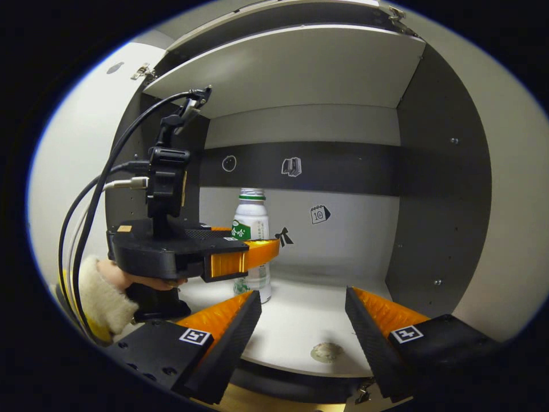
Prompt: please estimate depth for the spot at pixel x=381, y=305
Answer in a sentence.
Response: I'd say 92 mm.

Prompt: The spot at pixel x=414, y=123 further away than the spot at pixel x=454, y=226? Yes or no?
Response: yes

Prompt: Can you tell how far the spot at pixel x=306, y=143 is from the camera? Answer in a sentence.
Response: I'd say 350 mm.

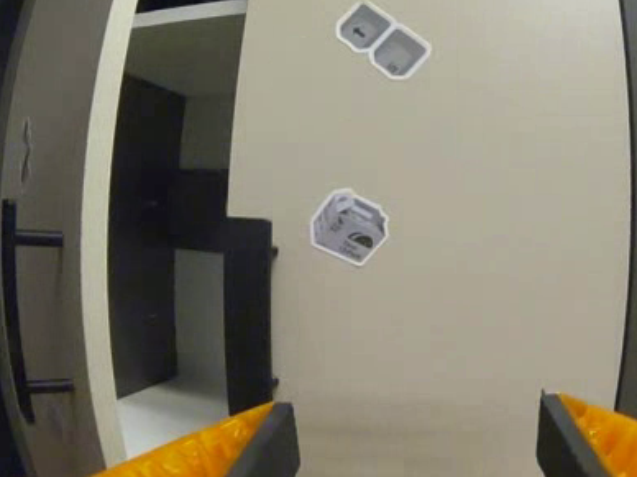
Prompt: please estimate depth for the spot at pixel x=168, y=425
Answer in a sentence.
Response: I'd say 531 mm.

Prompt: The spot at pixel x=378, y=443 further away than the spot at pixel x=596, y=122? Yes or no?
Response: yes

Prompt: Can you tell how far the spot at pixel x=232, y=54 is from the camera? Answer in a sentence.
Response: I'd say 482 mm.

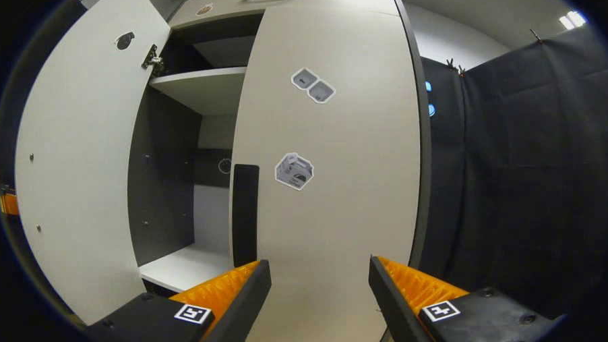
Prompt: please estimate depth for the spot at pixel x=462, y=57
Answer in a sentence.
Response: I'd say 912 mm.

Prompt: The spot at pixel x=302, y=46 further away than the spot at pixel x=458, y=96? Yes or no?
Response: no

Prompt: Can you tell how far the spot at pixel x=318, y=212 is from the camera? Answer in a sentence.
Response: I'd say 256 mm.

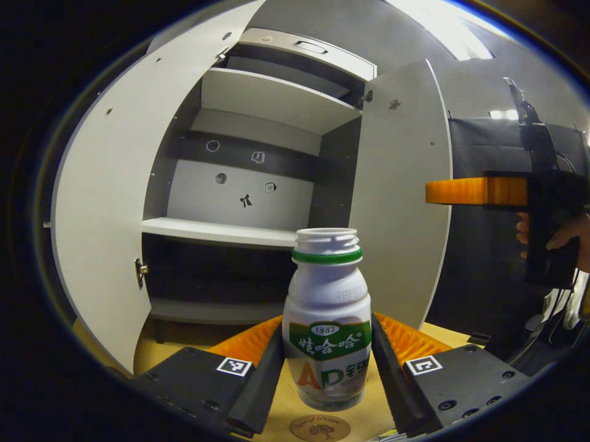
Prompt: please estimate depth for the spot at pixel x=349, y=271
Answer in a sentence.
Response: I'd say 94 mm.

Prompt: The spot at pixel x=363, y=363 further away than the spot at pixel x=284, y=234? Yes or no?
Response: no

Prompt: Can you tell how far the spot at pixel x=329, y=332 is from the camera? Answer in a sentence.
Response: I'd say 81 mm.

